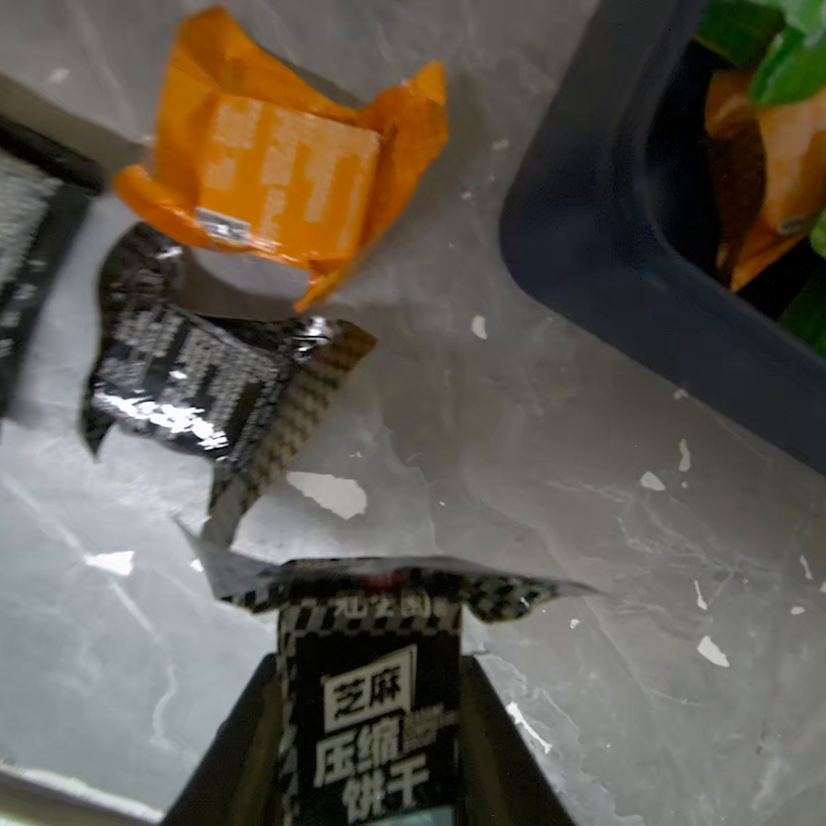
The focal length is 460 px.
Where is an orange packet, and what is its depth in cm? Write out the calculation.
Position in the image: (279, 173)
Edges: (160, 99), (407, 202)
Span in pixels = √((407 - 160)² + (202 - 99)²) = 268 px
Actual span ≈ 6.6 cm
Depth = focal length · actual span / span in pixels = 460 · 6.6 / 268 = 11.3 cm
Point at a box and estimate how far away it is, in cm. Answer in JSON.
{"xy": [618, 235], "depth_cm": 9.1}
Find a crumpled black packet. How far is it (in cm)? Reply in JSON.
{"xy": [201, 387], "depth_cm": 12.3}
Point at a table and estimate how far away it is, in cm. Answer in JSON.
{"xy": [618, 681], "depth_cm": 17.6}
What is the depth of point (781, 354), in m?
0.094
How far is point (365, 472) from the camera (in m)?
0.153
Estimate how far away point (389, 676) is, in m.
0.072
